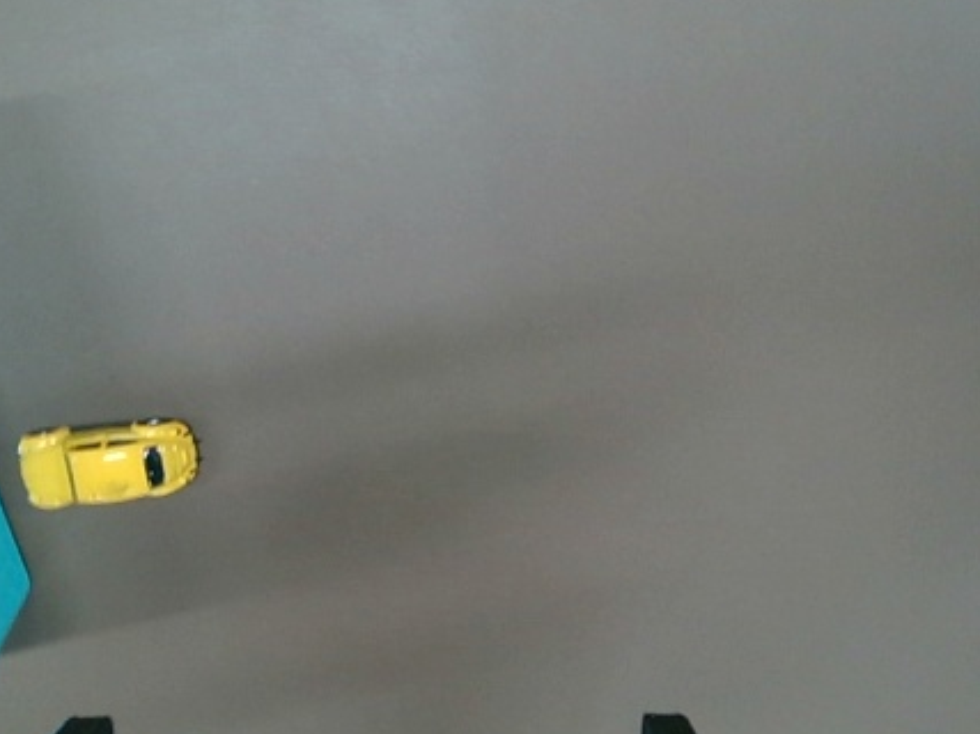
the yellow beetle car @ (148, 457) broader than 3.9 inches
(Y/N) N
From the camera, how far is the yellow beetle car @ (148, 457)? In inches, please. About 20.3 inches.
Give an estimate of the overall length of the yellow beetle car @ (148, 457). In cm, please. Best guess, 10.2 centimeters.
